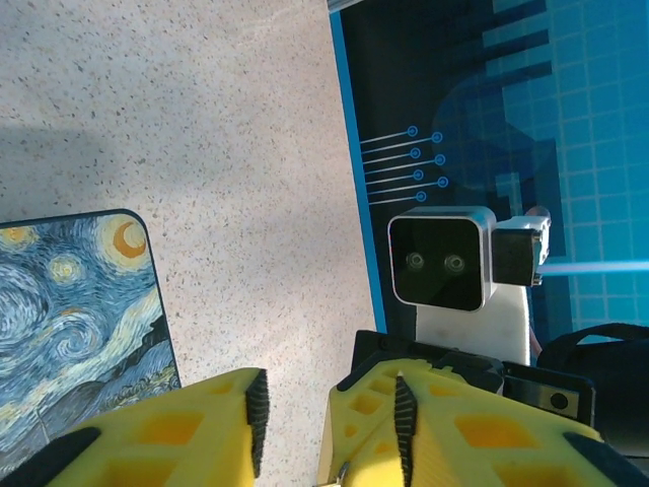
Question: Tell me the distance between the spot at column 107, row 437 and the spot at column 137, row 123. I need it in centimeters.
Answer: 30.5cm

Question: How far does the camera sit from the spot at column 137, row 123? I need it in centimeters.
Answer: 31.3cm

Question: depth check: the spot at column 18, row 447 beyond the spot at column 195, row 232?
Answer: Nope

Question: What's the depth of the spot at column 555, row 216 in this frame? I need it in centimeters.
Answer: 58.2cm

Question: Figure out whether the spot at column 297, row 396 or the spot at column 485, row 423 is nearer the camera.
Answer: The spot at column 485, row 423

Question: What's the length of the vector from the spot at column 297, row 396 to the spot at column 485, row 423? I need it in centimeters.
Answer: 42.9cm

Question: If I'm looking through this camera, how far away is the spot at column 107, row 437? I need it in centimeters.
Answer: 6.1cm

